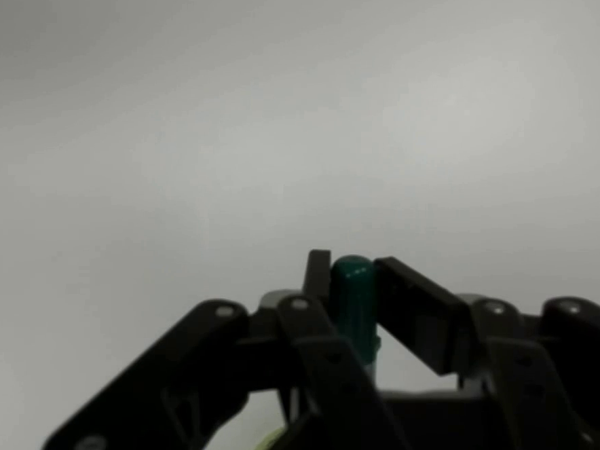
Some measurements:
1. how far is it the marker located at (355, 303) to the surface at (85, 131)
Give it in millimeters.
Around 226 mm, point to point.
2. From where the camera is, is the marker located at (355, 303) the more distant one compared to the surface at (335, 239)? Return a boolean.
false
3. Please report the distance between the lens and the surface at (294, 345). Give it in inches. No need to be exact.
Close to 4 in.
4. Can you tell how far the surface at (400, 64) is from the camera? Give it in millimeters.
356 mm.
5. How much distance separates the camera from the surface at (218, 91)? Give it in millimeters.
Roughly 327 mm from the viewpoint.
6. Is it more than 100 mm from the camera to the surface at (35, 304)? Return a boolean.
true
